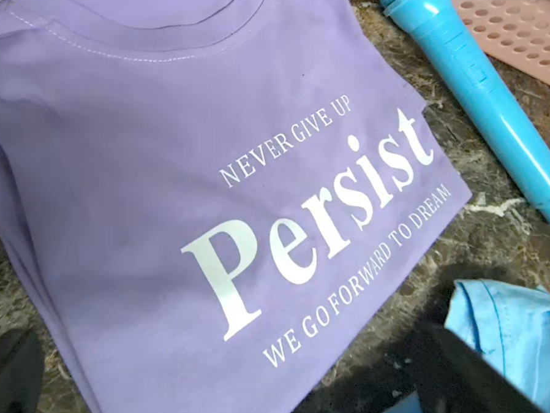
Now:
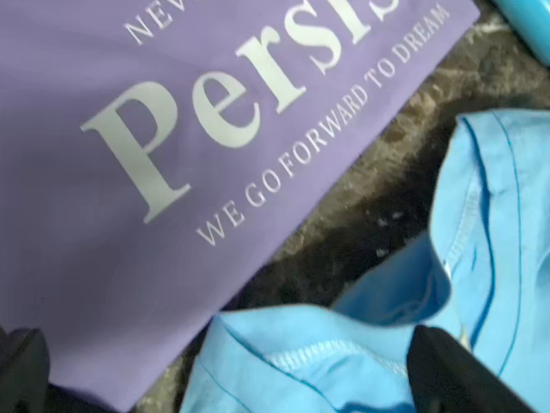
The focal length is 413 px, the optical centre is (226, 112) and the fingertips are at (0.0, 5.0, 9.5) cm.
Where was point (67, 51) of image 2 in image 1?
[177, 186]
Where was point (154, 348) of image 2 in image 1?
out of view
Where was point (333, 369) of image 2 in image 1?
out of view
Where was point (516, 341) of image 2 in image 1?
out of view
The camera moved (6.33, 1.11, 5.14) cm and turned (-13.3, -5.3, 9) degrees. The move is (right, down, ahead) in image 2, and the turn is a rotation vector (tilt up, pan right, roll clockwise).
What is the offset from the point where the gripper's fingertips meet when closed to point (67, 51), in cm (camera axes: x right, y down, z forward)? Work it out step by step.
Same point in image 1: (177, 186)
Lens distortion: small
Without the rotation = (177, 186) rotated by (13.3, 5.3, -9) degrees = (220, 93)
Disparity in x = 220 − 67 = 153 px
Pixels from centre = 220 − 226 = -6 px
Depth = (focal length × move right − pixels from centre × move ahead) ÷ disparity = (413 × 6.33 − (-6) × 5.14) ÷ 153 = (2614.29 − (-30.84)) ÷ 153 = 2645.13 ÷ 153 = 17.3 cm
Right of the camera ≈ -6.6 cm
Down from the camera ≈ -2.4 cm
From the fingertips = (right, down, depth) − fingertips = (-6.6, -2.4, 17.3) − (0.0, 5.0, 9.5) = (-6.6, -7.4, 7.8) cm
If I closed now, would that point be between the fingertips? no
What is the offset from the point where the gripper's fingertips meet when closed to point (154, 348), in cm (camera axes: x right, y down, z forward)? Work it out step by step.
Same point in image 1: out of view, so can't triangulate
Estimated depth ≈ 15.9 cm
Right of the camera ≈ -2.8 cm
Down from the camera ≈ 8.5 cm
From the fingertips = (right, down, depth) − fingertips = (-2.8, 8.5, 15.9) − (0.0, 5.0, 9.5) = (-2.8, 3.5, 6.4) cm
If I closed now, would that point be between the fingertips? no
